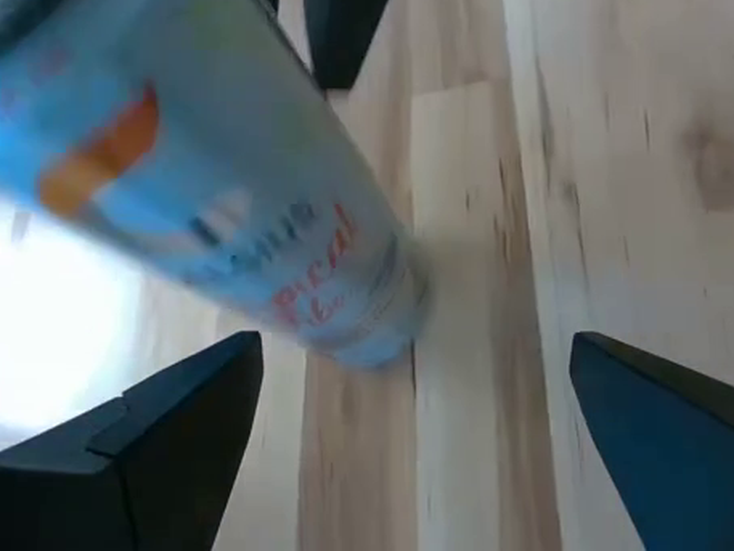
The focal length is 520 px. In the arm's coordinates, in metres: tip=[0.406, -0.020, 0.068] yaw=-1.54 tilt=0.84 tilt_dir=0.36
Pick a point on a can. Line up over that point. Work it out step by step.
Can: pixel (108, 92)
Where the gripper would land: (486, 412)
Error right in the picture ≈ -0.021 m
Error up in the picture ≈ 0.019 m
Picture right, in the arm's axes = (cos(yaw), sin(yaw)) = (cos(-1.54), sin(-1.54)) = (0.031, -1.000)
Picture up, in the arm's axes = (-sin(yaw), cos(yaw)) = (1.000, 0.031)
Move = error right * picture right + error up * picture up = -0.021 * (0.031, -1.000) + 0.019 * (1.000, 0.031) = (0.018, 0.022) m
Goal = tip + move = (0.406, -0.020) + (0.018, 0.022) = (0.424, 0.002) m
Length of the move = sqrt(0.018^2 + 0.022^2) = 0.028 m
Lined up already (within 0.02 m)? 0.028 >= 0.02, so no
